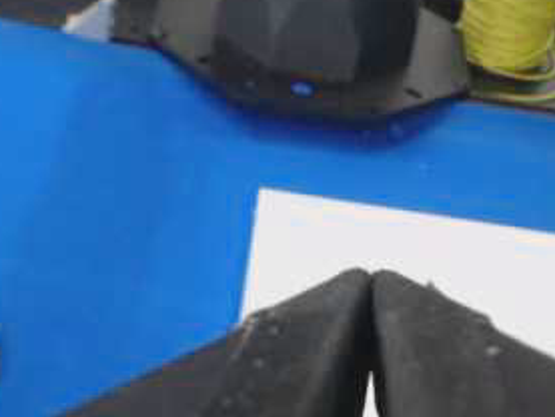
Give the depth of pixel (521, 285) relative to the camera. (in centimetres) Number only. 66.2
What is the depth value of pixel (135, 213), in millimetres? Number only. 672
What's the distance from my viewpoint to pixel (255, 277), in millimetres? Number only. 637
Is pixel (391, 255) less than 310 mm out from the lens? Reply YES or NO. NO
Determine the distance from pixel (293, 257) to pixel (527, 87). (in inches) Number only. 11.4
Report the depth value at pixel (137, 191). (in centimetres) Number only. 68.9
